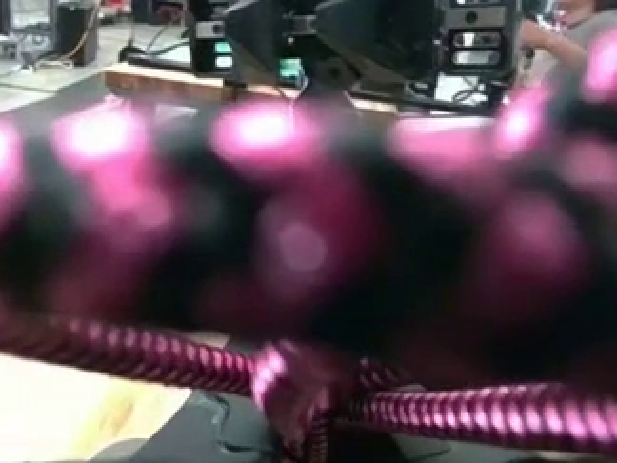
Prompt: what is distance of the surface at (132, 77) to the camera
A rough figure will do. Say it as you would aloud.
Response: Five feet.

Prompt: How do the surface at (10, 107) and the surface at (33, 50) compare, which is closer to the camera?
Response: The surface at (10, 107).

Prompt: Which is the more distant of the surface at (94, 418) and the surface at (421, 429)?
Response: The surface at (94, 418).

